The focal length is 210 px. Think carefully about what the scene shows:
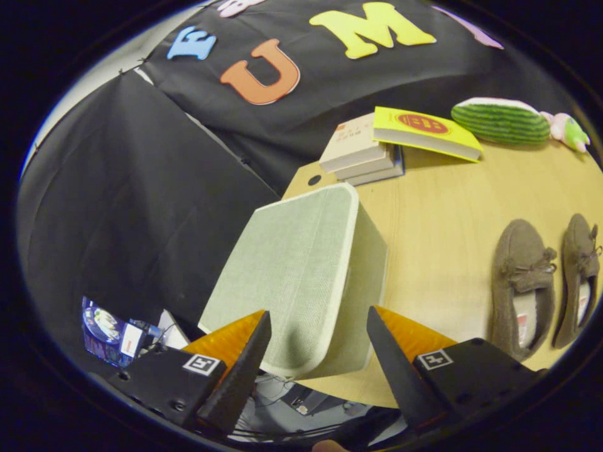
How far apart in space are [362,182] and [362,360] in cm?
47.4

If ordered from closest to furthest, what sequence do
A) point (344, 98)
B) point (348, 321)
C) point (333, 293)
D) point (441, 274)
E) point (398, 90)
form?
point (333, 293)
point (348, 321)
point (441, 274)
point (398, 90)
point (344, 98)

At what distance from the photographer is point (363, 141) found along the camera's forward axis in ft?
1.480

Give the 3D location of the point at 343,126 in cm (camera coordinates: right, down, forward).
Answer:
(13.3, -38.0, 59.8)

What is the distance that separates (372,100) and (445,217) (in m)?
0.539

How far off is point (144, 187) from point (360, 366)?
1.062m

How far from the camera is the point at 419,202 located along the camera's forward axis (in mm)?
381

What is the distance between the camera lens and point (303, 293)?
18.8cm

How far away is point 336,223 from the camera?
229 mm

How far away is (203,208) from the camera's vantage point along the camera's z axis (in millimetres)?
930

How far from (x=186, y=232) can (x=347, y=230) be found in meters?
0.905

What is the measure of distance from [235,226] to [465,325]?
1.032m

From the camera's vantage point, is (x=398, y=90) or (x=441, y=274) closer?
(x=441, y=274)

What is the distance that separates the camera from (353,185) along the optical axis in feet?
1.816

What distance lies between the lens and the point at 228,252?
101.3 cm

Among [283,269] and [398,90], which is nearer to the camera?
[283,269]

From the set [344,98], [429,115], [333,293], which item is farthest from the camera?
[344,98]

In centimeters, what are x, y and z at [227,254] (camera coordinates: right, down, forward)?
(-38.4, 16.6, 101.1)

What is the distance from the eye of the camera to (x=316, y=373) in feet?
0.486

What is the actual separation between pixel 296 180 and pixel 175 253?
69.2 cm

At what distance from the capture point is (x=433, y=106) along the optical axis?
1.548 feet

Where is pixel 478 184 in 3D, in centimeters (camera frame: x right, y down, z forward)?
(36.4, -10.5, 30.3)

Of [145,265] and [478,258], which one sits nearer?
[478,258]
